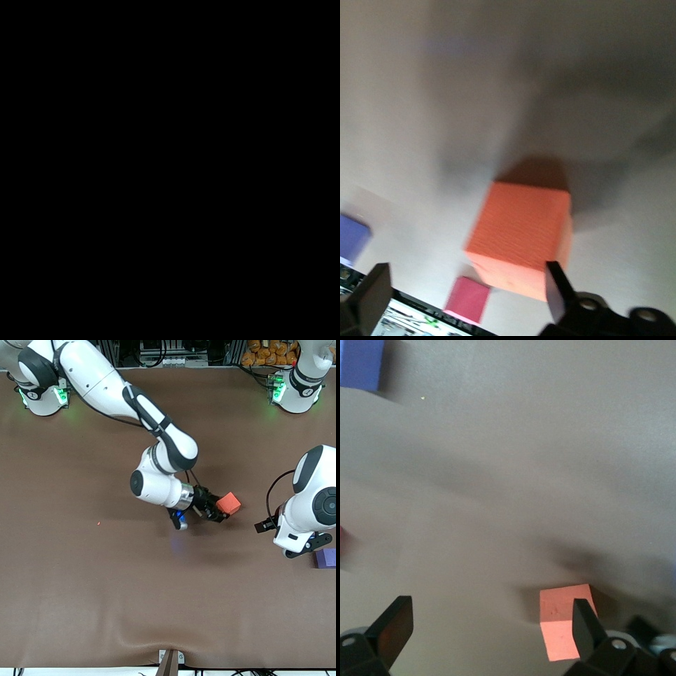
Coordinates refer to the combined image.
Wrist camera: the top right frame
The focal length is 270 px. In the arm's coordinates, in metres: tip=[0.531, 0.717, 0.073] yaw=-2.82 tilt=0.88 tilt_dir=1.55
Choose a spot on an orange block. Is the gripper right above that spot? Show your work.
Orange block: at (523, 235)
Where the gripper would land: (483, 233)
Error right in the picture ≈ 0.025 m
Error up in the picture ≈ 0.005 m
Picture right, in the arm's axes = (cos(yaw), sin(yaw)) = (cos(-2.82), sin(-2.82)) = (-0.949, -0.316)
Picture up, in the arm's axes = (-sin(yaw), cos(yaw)) = (0.316, -0.949)
Move = error right · picture right + error up · picture up = 0.025 · (-0.949, -0.316) + 0.005 · (0.316, -0.949) = (-0.022, -0.013) m
Goal = tip + move = (0.531, 0.717) + (-0.022, -0.013) = (0.509, 0.704) m
Distance to move = √((-0.022)² + (-0.013)²) = 0.026 m
Lined up (within 0.02 m)? 0.026 ≥ 0.02, so no
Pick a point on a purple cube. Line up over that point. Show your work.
Purple cube: at (343, 237)
Where the gripper would land: (483, 233)
Error right in the picture ≈ -0.255 m
Error up in the picture ≈ -0.255 m
Picture right, in the arm's axes = (cos(yaw), sin(yaw)) = (cos(-2.82), sin(-2.82)) = (-0.949, -0.316)
Picture up, in the arm's axes = (-sin(yaw), cos(yaw)) = (0.316, -0.949)
Move = error right · picture right + error up · picture up = -0.255 · (-0.949, -0.316) + (-0.255) · (0.316, -0.949) = (0.161, 0.323) m
Goal = tip + move = (0.531, 0.717) + (0.161, 0.323) = (0.692, 1.040) m
Distance to move = √(0.161² + 0.323²) = 0.361 m
Lined up to begin with (within 0.02 m)? 0.361 ≥ 0.02, so no
